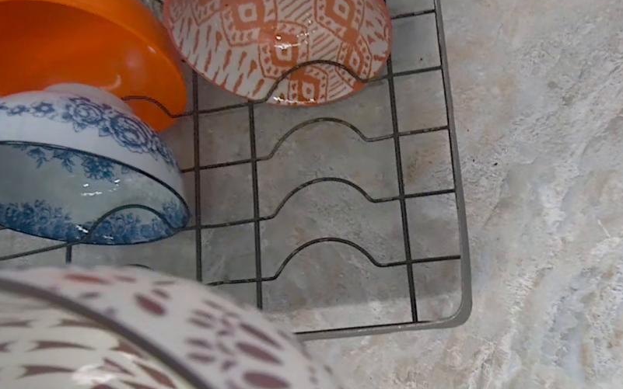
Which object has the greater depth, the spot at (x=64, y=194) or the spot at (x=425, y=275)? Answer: spot at (x=64, y=194)
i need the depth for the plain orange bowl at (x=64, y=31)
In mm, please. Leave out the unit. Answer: 334
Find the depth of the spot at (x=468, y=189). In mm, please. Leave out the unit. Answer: 307
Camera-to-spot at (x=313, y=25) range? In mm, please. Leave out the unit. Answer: 342
